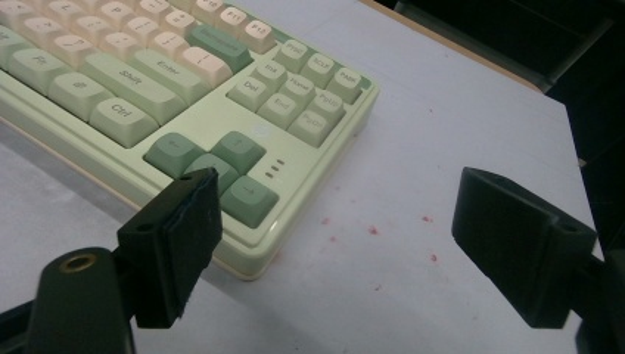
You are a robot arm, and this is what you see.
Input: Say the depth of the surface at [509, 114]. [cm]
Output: 32.7 cm
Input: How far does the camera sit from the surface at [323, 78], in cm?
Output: 19.4 cm
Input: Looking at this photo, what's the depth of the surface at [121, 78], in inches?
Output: 5.9 in
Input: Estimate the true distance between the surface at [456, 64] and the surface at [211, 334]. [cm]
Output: 37.2 cm
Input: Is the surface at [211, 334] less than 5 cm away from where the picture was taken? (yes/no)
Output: no
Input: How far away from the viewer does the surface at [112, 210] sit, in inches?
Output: 5.5 in
